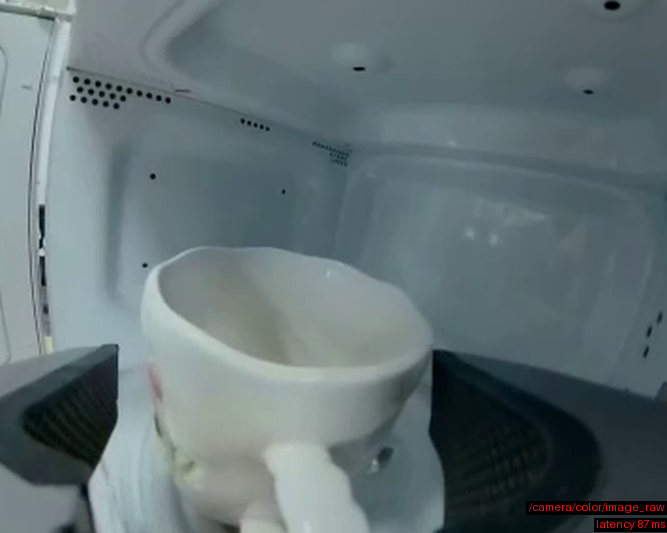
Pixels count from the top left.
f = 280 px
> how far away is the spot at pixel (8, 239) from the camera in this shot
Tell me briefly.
Roughly 9.1 cm.
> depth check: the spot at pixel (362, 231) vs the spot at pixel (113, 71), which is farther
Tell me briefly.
The spot at pixel (362, 231), I'd say.
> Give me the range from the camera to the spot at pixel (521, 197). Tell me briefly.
It's roughly 20.6 cm from the lens.
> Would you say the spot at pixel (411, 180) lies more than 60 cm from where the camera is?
no
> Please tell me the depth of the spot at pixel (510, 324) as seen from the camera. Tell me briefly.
It's about 22.6 cm away.
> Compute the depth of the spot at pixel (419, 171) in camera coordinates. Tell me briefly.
That's 25.3 cm.
